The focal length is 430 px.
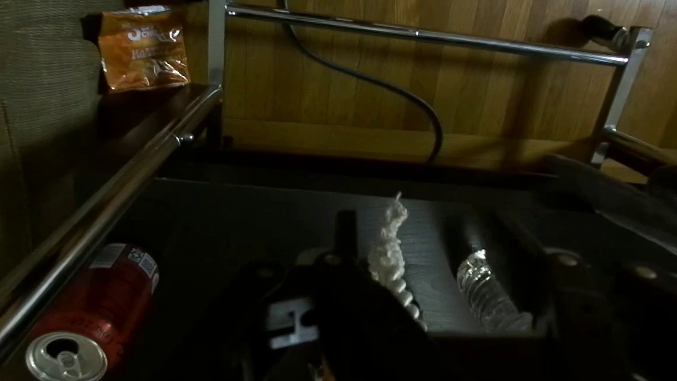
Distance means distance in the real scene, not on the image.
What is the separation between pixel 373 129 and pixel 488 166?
25.7cm

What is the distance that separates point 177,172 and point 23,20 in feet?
0.960

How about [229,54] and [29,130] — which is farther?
[229,54]

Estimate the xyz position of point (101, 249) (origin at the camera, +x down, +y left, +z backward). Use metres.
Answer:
(0.055, 0.218, -0.397)

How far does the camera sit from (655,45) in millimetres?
815

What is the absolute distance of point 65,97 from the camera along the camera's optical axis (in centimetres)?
60.2

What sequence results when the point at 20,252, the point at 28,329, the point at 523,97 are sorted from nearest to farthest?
the point at 28,329, the point at 20,252, the point at 523,97

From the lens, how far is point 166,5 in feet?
2.420

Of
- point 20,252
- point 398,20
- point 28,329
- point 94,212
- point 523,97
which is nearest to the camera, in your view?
point 28,329

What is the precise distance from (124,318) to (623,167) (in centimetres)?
87.0

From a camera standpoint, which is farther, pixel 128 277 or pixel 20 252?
pixel 20 252

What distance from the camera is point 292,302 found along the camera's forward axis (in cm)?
11.5

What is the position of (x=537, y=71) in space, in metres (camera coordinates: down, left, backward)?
(-0.229, -0.383, -0.820)

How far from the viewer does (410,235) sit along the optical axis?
43.9cm

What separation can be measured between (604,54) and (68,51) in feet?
2.823

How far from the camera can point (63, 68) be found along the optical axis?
1.931ft

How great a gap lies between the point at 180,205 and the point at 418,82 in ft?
1.806

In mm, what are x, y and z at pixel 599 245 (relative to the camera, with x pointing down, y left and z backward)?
(60, -285, -466)

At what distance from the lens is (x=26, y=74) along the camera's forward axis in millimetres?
512

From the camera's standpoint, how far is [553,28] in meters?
0.788

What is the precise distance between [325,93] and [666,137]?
72.9 centimetres

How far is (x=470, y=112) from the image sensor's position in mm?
840

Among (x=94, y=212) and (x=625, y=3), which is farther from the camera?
(x=625, y=3)
